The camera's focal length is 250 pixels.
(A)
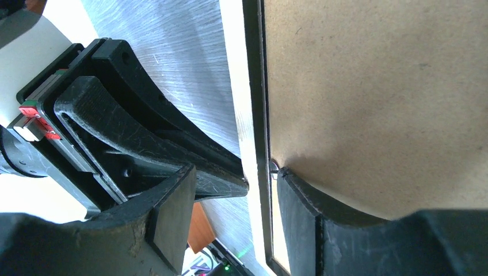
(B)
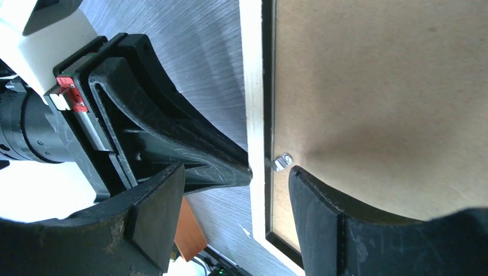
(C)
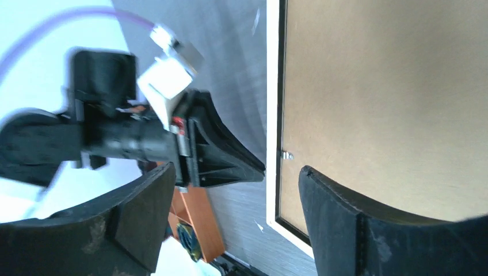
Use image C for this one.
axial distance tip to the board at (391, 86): 6.6 cm
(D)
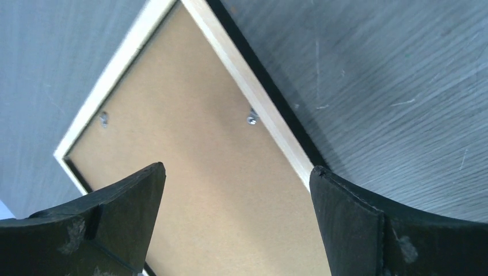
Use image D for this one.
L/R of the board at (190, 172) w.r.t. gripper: left
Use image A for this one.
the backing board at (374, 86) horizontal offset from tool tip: right by 4.8 cm
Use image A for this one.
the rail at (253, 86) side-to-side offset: right by 0.9 cm
